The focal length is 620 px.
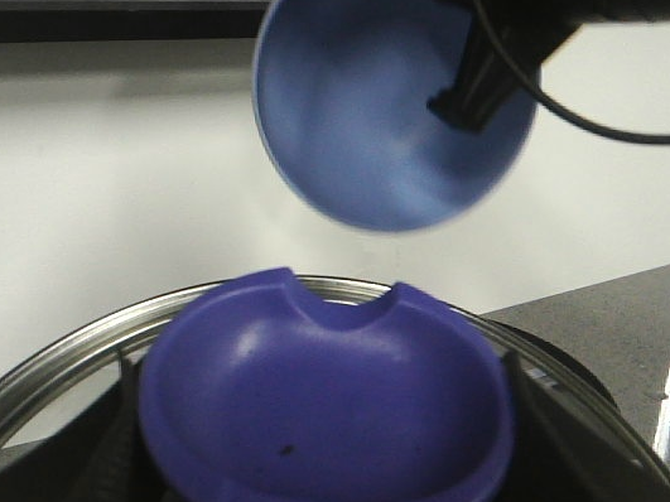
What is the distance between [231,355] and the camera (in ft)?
0.38

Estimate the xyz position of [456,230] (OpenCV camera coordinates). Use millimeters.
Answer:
(121, -21, 619)

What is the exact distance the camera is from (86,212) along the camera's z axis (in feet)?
1.50

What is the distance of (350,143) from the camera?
0.34m

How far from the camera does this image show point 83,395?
90 millimetres

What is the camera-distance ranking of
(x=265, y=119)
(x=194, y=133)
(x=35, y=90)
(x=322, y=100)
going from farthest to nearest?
(x=194, y=133)
(x=35, y=90)
(x=322, y=100)
(x=265, y=119)

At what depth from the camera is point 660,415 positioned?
1.749ft

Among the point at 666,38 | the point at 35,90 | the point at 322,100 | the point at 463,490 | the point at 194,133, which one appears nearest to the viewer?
the point at 463,490

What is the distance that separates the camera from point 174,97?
1.503 feet

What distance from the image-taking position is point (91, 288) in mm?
480

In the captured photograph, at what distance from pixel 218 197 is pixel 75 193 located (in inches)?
4.22

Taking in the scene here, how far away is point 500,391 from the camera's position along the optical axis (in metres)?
0.11

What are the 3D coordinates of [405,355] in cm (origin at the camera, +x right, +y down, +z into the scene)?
(1.3, 2.0, 11.9)

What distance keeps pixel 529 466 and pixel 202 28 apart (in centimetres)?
35.0

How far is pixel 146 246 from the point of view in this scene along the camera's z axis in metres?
0.49

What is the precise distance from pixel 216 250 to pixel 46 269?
128 millimetres

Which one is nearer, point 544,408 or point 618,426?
point 544,408

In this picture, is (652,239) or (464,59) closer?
(464,59)

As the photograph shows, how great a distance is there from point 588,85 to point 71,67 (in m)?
0.49

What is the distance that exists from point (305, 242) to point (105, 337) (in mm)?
378

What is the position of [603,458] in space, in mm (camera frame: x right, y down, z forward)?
(35, 27, 85)

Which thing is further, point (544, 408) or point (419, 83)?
point (419, 83)

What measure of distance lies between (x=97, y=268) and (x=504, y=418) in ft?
1.41
